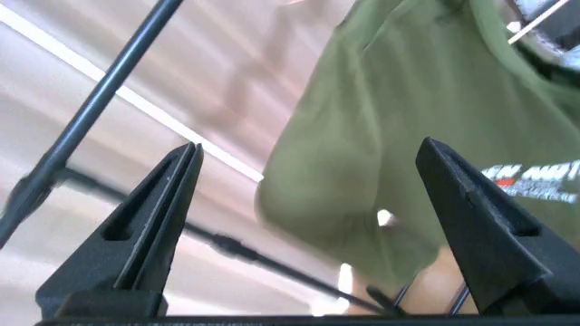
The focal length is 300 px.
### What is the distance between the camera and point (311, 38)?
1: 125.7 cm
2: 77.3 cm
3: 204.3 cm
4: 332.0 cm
2: 77.3 cm

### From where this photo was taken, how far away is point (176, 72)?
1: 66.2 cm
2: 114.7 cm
1: 66.2 cm

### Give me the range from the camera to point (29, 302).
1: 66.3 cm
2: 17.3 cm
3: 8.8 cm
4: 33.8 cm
1: 66.3 cm

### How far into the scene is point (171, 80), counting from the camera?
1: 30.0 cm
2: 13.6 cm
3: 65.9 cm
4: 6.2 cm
3: 65.9 cm

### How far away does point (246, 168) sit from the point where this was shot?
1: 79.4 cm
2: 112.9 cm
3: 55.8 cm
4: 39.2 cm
1: 79.4 cm

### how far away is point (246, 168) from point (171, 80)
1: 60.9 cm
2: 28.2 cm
2: 28.2 cm

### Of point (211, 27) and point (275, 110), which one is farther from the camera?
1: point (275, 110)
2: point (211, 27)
1: point (275, 110)

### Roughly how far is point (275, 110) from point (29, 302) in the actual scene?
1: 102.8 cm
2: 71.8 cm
2: 71.8 cm

